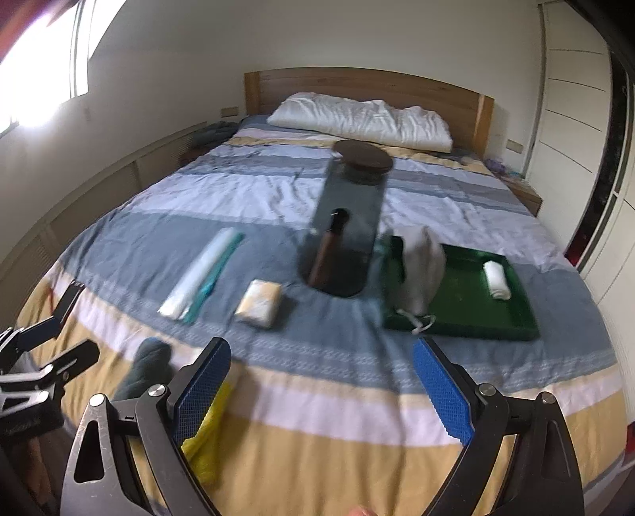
Question: What depth would a depth sensor at the camera report for pixel (275,281)?
Answer: 45.5 centimeters

Question: What distance is there between pixel (275,281) and pixel (184,102)?
Answer: 186.7 centimeters

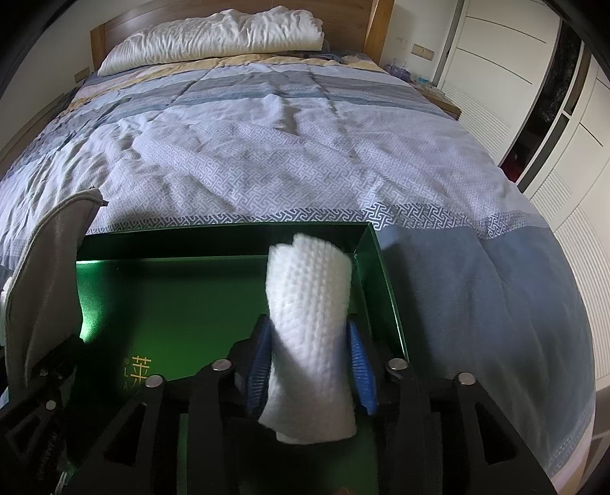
Question: What depth would a depth sensor at the camera report for pixel (190,233)?
Answer: 13.2 centimeters

Question: What distance is there between pixel (385,150) and pixel (447,329)?
Answer: 21.7 centimeters

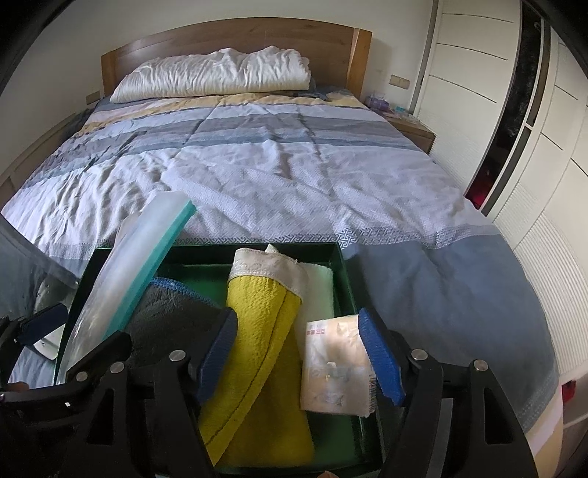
Question: What depth would a depth sensor at the camera report for pixel (330,234)?
Answer: 28.7 centimeters

Question: What distance is there between pixel (330,234) and pixel (212,308)?
Answer: 17.8 centimeters

